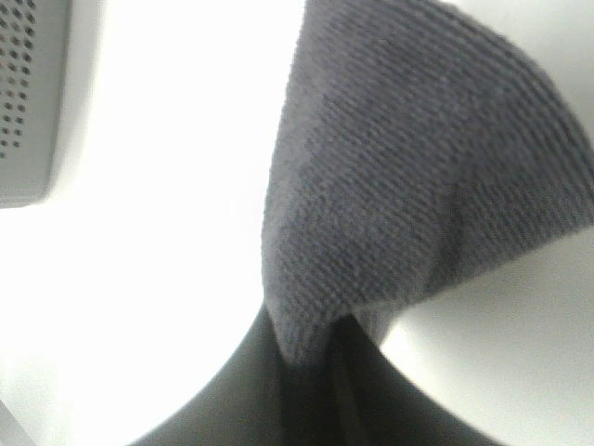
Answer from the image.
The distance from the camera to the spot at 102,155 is 39.9 cm.
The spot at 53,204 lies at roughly 43.7 cm from the camera.
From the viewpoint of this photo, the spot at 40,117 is 40.0 cm away.
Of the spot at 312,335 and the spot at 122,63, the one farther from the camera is the spot at 122,63.
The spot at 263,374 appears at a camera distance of 8.0 cm.
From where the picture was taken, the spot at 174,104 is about 35.4 cm away.
